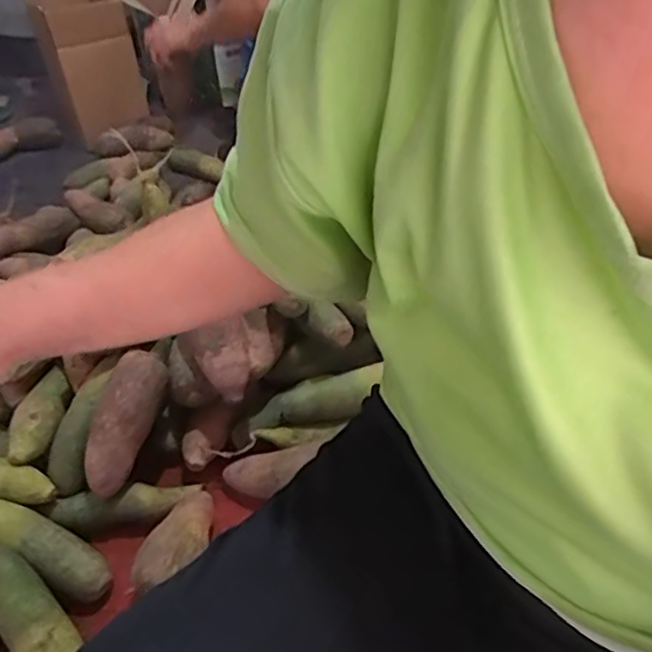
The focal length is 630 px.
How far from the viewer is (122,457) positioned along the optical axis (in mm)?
764

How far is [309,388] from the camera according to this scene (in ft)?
2.748

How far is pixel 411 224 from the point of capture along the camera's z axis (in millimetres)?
254

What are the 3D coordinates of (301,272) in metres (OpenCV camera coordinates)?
(-0.014, -0.032, 0.372)

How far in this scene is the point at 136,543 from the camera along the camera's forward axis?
755mm

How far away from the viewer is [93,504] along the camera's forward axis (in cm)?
77.8

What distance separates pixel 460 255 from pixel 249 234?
19.1 centimetres

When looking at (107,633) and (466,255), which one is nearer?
(466,255)

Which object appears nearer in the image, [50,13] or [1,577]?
[1,577]

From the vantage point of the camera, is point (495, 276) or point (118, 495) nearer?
point (495, 276)

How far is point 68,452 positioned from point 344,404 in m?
0.351

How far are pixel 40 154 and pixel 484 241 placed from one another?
1908 millimetres

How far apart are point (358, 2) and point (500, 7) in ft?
0.217

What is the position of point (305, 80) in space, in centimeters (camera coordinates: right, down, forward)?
(-0.9, -10.4, 26.6)

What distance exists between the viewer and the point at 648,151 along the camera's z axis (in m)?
0.183

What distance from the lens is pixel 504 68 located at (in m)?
0.202

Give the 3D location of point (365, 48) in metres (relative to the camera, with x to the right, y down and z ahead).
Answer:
(0.016, -0.110, 0.249)

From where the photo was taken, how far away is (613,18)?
6.97 inches

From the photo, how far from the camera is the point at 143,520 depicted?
2.544 ft

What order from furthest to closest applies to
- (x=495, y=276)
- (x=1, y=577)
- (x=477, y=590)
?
(x=1, y=577), (x=477, y=590), (x=495, y=276)

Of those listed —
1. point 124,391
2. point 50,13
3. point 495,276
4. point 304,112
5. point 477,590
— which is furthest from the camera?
point 50,13

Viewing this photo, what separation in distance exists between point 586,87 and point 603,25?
0.017 meters
